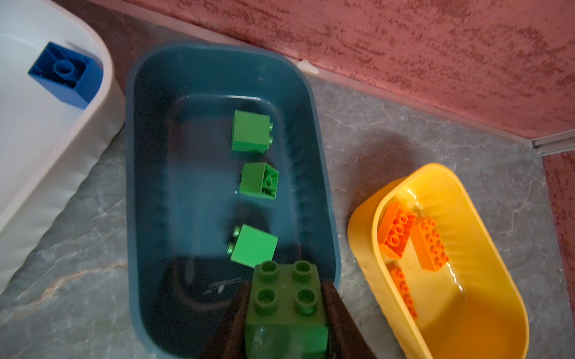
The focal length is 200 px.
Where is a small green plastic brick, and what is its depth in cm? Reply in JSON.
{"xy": [258, 185], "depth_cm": 21.0}
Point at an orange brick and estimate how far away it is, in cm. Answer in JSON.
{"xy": [430, 248], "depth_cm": 27.9}
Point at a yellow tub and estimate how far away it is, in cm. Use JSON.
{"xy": [472, 322], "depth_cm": 29.0}
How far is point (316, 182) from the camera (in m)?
0.21
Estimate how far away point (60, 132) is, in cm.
18.8
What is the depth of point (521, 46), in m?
0.26
